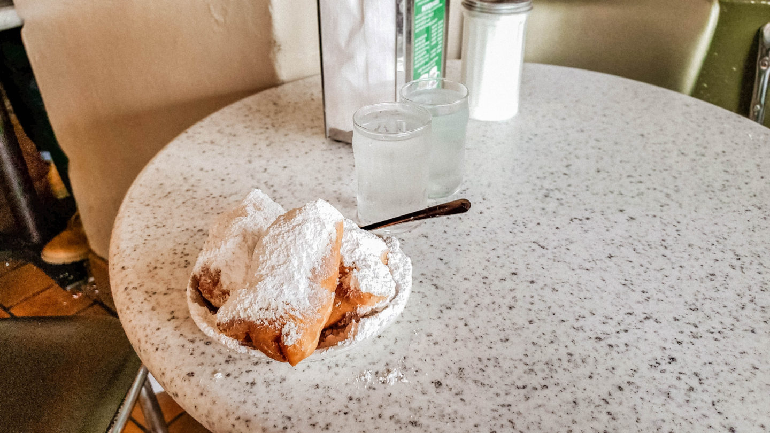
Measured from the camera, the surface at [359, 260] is 17 inches away.
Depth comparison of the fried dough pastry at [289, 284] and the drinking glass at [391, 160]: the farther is the drinking glass.
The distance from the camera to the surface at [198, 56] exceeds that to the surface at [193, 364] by 13 inches.
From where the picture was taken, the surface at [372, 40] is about 24 inches away.
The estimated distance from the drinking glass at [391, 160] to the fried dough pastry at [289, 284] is 6 inches.
